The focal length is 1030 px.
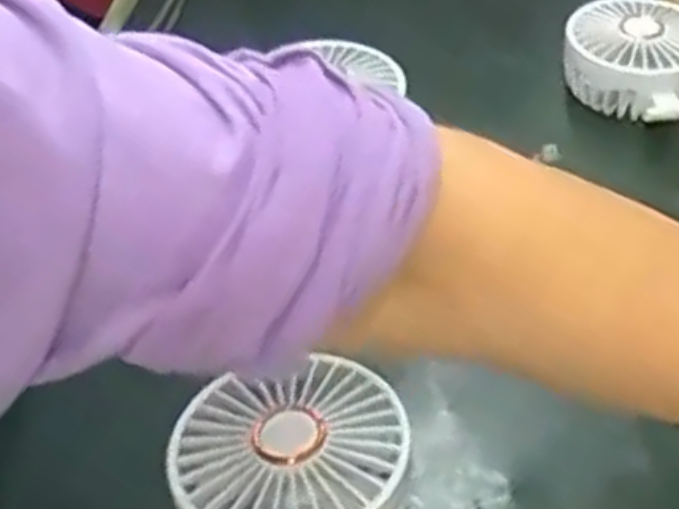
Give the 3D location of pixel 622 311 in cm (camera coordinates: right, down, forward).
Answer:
(9.2, 1.9, 32.7)

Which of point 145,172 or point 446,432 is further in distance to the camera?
point 446,432

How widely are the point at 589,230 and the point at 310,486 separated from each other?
0.138 m

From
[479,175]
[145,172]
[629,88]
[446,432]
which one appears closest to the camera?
[145,172]

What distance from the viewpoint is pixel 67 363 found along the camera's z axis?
0.302 meters

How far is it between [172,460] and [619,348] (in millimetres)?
168

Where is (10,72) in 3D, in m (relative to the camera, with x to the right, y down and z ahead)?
(-0.077, -0.043, 0.256)

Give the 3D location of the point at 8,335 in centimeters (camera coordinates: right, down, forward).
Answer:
(-8.1, 2.0, 27.3)

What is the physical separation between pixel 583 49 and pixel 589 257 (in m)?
0.279

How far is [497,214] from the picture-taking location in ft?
1.080

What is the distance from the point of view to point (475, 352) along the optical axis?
1.154 feet

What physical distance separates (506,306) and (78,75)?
14.8cm

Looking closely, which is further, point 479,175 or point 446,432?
point 446,432

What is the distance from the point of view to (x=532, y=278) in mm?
330

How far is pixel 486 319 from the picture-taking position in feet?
1.098

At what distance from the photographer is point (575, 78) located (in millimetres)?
599

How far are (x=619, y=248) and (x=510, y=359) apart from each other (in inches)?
2.14

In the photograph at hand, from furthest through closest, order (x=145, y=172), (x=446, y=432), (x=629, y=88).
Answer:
1. (x=629, y=88)
2. (x=446, y=432)
3. (x=145, y=172)

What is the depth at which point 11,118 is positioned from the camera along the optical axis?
0.823 feet

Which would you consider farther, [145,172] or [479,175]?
[479,175]

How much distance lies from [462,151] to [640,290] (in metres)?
0.073

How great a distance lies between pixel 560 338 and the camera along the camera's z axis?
0.334m

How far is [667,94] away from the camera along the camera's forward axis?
0.558m
